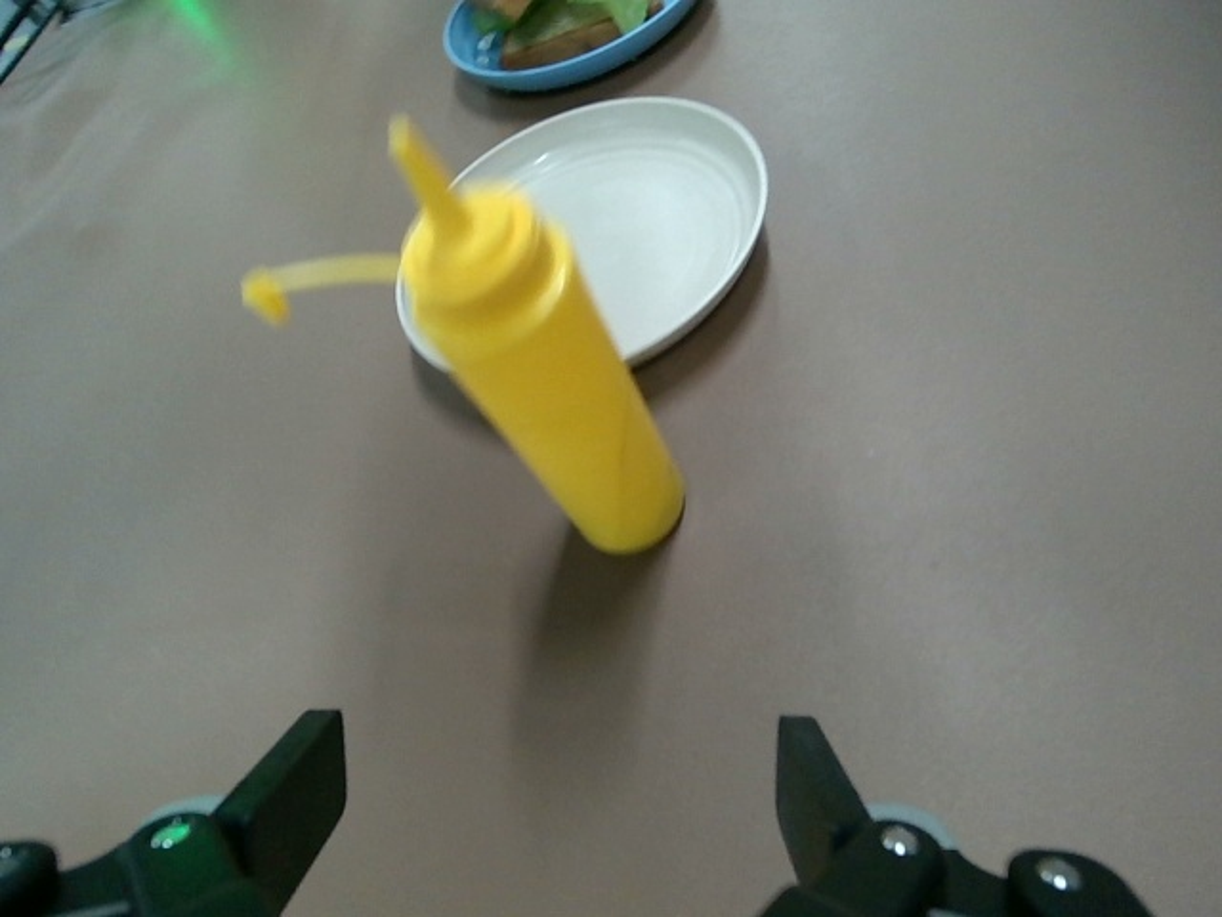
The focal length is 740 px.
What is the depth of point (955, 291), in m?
0.310
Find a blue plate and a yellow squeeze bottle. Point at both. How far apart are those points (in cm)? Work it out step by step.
Blue plate: at (472, 52), depth ≈ 52.1 cm
Yellow squeeze bottle: at (503, 304), depth ≈ 16.6 cm
Offset in the image plane ≈ 26.6 cm
Depth offset = 52.1 − 16.6 = 35.5 cm
Distance = √(offset in the image plane² + depth offset²) = √(26.6² + 35.5²) = 44.4 cm
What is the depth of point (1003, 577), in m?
0.244
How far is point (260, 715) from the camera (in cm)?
30.5
